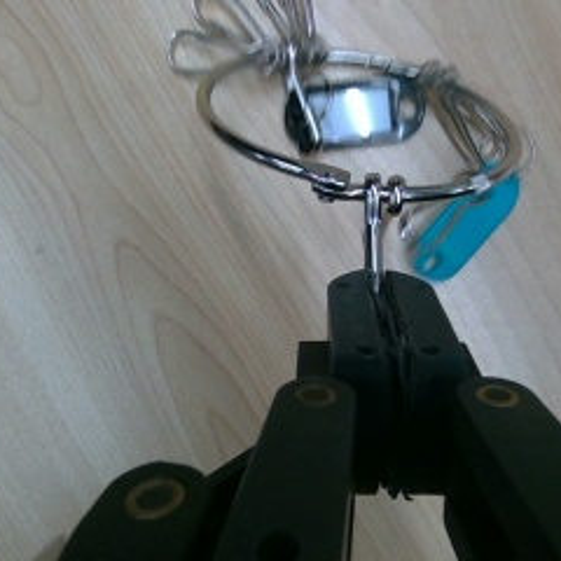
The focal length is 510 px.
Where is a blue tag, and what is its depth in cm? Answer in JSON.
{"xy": [471, 218], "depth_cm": 17.6}
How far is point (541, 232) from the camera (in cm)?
18.0
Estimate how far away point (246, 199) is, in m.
0.173
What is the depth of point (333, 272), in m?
0.177
